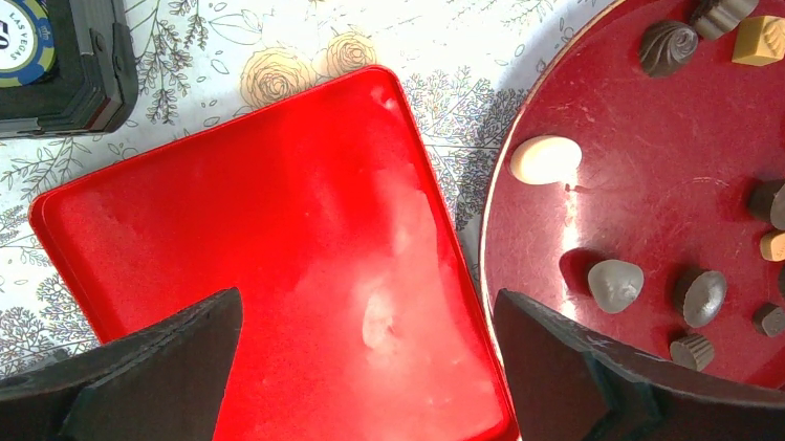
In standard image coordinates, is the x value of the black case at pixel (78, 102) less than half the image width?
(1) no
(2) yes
2
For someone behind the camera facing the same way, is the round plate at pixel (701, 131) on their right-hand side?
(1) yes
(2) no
1
